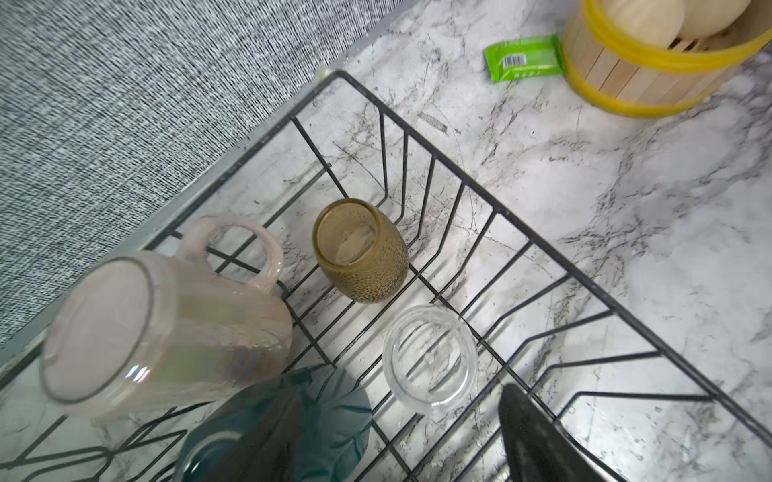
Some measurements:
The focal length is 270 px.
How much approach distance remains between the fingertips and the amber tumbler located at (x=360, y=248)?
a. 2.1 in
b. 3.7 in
b. 3.7 in
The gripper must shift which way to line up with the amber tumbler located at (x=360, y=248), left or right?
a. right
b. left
b. left
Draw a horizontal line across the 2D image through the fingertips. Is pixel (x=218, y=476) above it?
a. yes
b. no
b. no
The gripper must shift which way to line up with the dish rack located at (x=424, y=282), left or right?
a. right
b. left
a. right
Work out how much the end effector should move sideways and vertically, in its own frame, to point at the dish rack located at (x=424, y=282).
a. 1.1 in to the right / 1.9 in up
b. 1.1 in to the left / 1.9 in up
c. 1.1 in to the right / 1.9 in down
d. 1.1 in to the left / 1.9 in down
c. 1.1 in to the right / 1.9 in down
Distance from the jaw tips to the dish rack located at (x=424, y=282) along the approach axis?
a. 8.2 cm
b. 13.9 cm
b. 13.9 cm
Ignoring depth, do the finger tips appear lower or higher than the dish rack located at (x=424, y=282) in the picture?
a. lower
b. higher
a. lower
